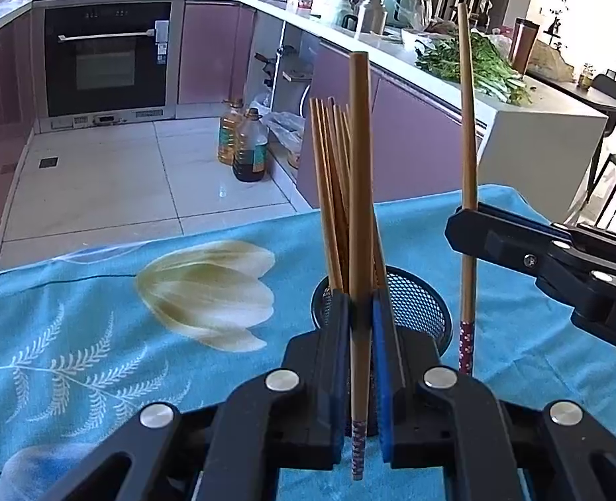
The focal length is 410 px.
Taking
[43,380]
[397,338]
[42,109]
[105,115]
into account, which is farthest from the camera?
[105,115]

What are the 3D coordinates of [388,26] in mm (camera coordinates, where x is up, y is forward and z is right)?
(946, 1525, 327)

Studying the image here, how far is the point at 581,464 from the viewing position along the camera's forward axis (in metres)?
0.05

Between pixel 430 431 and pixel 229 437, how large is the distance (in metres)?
0.04

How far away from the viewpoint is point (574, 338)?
14.28 inches

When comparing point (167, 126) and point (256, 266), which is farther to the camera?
point (167, 126)

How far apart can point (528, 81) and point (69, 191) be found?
1929mm

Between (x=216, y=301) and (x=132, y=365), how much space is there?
99mm

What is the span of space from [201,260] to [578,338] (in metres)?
0.40

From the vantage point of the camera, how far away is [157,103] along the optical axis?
88.06 inches

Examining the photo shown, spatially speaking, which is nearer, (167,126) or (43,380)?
(43,380)

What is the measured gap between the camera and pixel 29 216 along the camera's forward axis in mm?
1456

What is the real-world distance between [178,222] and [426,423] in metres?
1.65

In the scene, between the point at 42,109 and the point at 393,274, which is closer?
the point at 393,274

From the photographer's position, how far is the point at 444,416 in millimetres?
74

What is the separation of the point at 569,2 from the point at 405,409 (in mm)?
5517

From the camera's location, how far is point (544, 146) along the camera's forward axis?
86.5 centimetres

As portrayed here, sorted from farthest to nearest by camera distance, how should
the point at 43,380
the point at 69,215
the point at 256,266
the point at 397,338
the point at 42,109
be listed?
the point at 42,109, the point at 69,215, the point at 256,266, the point at 43,380, the point at 397,338

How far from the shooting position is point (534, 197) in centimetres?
98.3

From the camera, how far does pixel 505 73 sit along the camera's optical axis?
0.80 m

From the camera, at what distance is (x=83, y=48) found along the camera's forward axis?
1819 mm

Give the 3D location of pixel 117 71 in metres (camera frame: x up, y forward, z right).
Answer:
(0.973, 2.006, -1.130)

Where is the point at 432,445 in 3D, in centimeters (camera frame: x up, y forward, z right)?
(-3.8, 6.9, 2.2)
